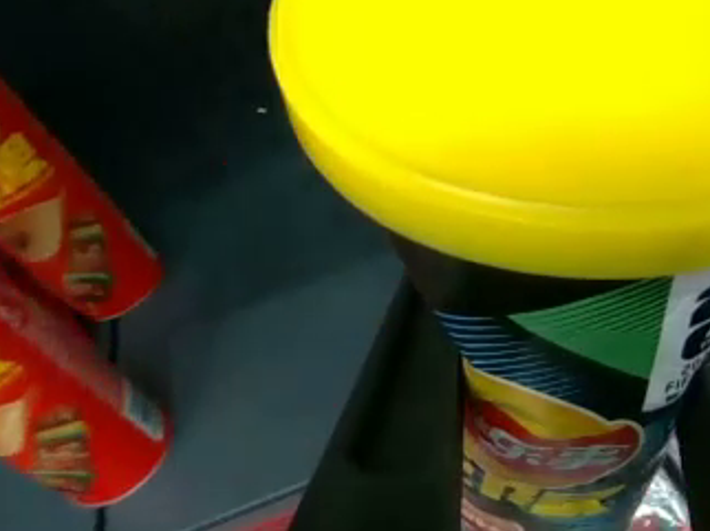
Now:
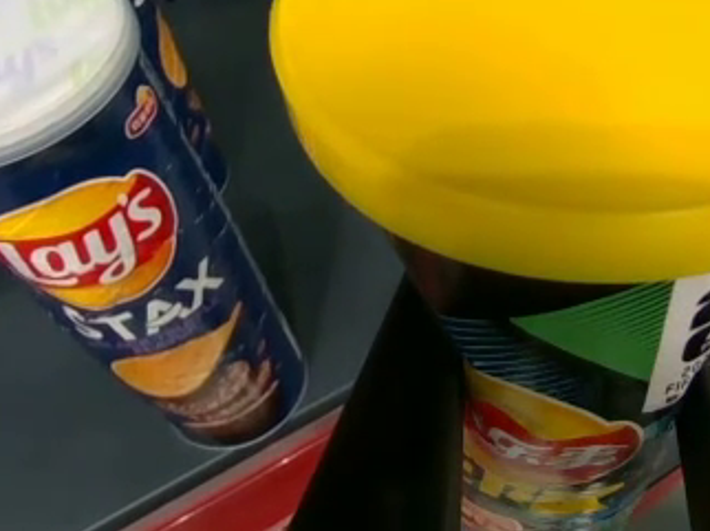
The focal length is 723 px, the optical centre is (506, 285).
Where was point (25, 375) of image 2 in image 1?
[352, 330]
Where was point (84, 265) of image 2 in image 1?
hidden
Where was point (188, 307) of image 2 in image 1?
hidden
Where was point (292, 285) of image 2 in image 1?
hidden
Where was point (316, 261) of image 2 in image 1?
hidden
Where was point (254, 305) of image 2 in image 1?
hidden
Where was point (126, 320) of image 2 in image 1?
hidden
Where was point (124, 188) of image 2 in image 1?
hidden
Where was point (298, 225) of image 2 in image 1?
hidden
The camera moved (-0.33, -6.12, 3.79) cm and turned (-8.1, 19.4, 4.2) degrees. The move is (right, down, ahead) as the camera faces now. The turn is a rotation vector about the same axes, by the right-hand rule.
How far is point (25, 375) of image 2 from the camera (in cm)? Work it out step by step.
Match in image 1: (352, 330)
Lens distortion: small
With the camera's turn undone = (352, 330) rotated by (8.1, -19.4, -4.2) degrees = (65, 249)
Shift in y = 249 − 375 = -126 px
Pixels from centre = 249 − 285 = -36 px
Depth = (focal length × move down − pixels from centre × move ahead) ÷ shift = (723 × (-6.12) − (-36) × 3.79) ÷ (-126) = (-4424.76 − (-136.44)) ÷ (-126) = -4288.32 ÷ (-126) = 34.0 cm
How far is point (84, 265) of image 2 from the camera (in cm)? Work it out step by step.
Match in image 1: hidden, so can't triangulate
Depth ≈ 18.9 cm
